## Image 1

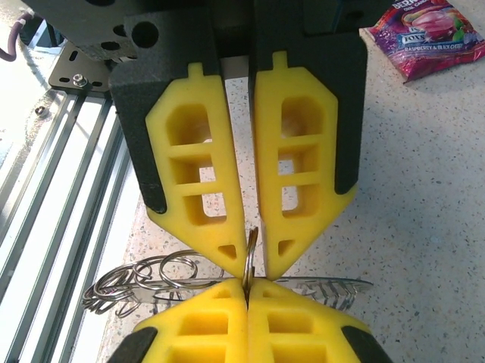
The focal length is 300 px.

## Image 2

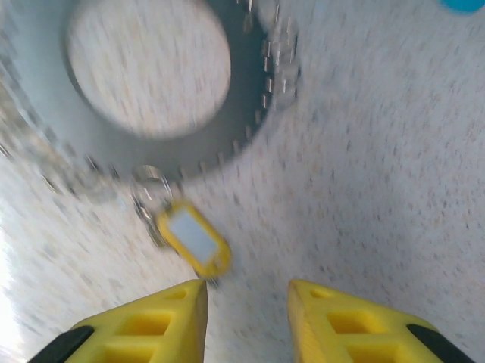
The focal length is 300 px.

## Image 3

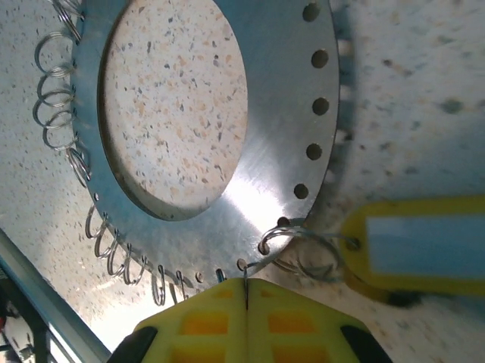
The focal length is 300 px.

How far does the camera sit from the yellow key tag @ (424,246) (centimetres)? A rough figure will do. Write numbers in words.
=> seven centimetres
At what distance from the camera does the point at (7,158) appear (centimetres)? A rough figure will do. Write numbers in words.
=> twenty-four centimetres
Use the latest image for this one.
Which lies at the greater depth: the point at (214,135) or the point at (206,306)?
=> the point at (214,135)
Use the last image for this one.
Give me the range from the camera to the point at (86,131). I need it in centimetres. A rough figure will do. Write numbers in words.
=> fifteen centimetres
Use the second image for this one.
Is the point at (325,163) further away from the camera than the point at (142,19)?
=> yes
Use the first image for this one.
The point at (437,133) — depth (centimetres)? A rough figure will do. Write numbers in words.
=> thirty-three centimetres
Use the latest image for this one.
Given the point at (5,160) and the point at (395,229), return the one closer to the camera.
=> the point at (395,229)
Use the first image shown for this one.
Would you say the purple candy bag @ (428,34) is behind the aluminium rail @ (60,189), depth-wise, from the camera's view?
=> yes
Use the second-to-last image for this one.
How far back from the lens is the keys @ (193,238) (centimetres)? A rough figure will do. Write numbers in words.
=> sixteen centimetres
